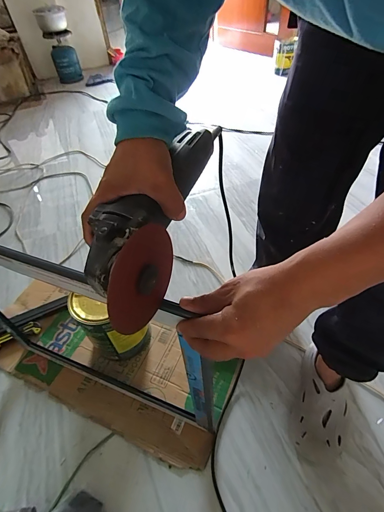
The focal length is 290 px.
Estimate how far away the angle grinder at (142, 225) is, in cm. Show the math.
Opposite edges: (187, 130), (118, 333)
Real size ≈ 23.8 cm
Size in the image = √((187 - 118)² + (333 - 130)²) = 214 px
Distance = focal length × real size / size in the image = 290 × 23.8 / 214 = 32.3 cm
